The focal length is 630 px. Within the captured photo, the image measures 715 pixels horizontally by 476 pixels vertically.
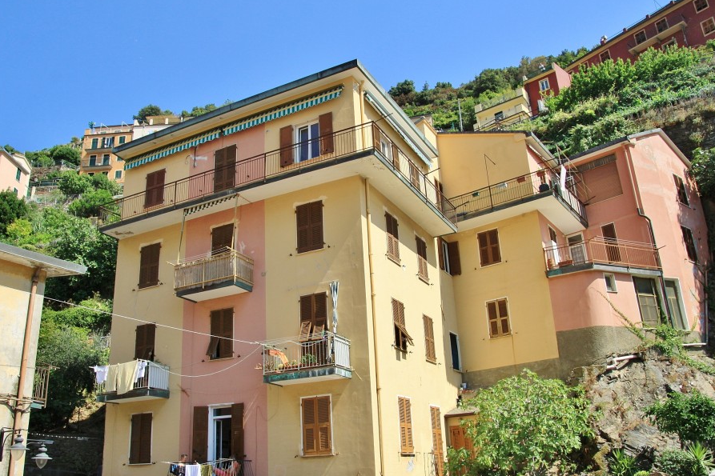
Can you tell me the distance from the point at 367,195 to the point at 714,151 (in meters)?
19.3

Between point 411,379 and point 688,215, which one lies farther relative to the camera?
point 688,215

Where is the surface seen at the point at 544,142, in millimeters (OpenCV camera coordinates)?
(12781, -6583, 43961)

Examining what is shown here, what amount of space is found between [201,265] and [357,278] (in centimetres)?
527

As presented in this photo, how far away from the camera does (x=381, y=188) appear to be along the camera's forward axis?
20.5 meters

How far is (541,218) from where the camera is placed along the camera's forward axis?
24.3m

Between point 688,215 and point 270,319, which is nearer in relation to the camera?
point 270,319

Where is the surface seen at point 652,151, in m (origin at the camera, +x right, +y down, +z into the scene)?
(12.70, -3.72, 27.71)

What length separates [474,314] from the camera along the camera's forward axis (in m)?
24.1

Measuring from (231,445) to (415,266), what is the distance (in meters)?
8.40

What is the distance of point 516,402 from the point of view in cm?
1781

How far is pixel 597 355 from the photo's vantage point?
21563mm

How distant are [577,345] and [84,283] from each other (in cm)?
2784

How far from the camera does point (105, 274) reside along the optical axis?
3725 centimetres

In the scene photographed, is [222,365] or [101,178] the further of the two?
[101,178]

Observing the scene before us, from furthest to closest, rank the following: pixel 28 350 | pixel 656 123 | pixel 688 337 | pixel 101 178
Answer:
pixel 101 178 > pixel 656 123 > pixel 688 337 > pixel 28 350

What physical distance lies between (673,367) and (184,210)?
1709cm

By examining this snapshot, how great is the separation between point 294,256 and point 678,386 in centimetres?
1284

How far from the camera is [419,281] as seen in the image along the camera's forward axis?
21875 millimetres

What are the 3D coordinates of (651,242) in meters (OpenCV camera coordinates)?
(11.52, 0.19, 25.19)

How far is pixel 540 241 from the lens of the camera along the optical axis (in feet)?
77.3

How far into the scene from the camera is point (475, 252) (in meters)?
24.8

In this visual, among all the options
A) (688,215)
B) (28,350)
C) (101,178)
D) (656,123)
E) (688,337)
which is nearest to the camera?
(28,350)
